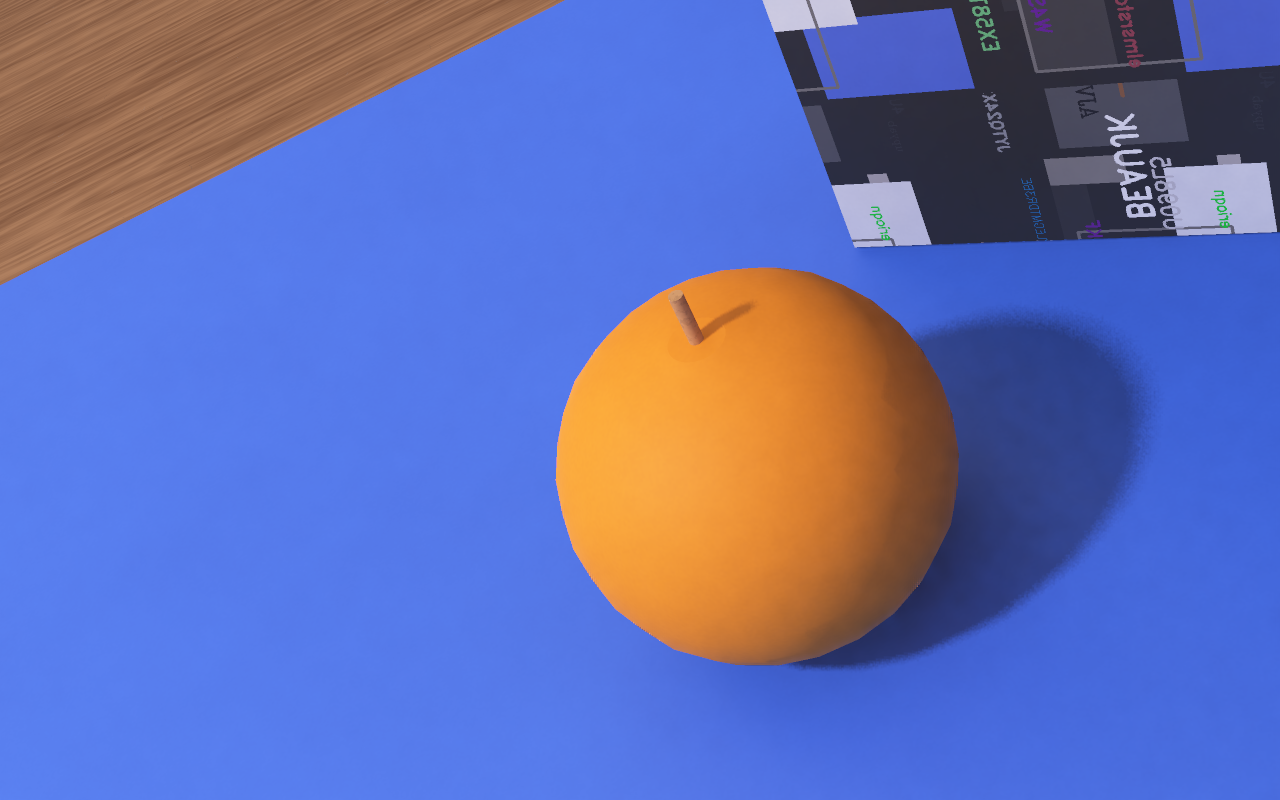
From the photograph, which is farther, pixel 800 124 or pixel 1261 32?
pixel 800 124

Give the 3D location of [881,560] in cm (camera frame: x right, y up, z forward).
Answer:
(3.8, -2.5, 29.2)

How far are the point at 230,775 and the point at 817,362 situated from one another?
14.7 centimetres

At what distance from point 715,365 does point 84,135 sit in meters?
1.81

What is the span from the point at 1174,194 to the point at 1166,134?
15 millimetres

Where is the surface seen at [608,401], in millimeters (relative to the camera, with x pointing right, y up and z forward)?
(-5, 0, 299)

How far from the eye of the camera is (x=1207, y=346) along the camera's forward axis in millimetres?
341

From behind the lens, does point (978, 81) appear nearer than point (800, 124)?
Yes

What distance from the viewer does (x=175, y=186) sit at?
1837mm

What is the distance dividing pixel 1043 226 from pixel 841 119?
46 mm

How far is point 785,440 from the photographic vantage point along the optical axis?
0.932ft

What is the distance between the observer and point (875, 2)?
1.119ft

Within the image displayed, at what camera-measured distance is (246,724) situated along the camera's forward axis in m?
0.36

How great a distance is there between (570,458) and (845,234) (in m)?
0.12

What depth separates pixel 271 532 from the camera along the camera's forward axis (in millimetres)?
398

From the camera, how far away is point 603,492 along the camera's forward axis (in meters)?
0.30

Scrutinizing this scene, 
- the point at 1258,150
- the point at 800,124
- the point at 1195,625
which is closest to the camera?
the point at 1195,625

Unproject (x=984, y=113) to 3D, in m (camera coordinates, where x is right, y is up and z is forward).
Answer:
(0.066, 0.055, 0.353)

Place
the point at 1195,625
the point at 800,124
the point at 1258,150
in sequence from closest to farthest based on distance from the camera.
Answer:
1. the point at 1195,625
2. the point at 1258,150
3. the point at 800,124

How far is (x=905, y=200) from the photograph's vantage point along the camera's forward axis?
0.38m

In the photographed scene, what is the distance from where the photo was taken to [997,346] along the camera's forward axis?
36.0cm

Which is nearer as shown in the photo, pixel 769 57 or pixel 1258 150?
pixel 1258 150

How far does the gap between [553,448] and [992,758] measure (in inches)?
4.86
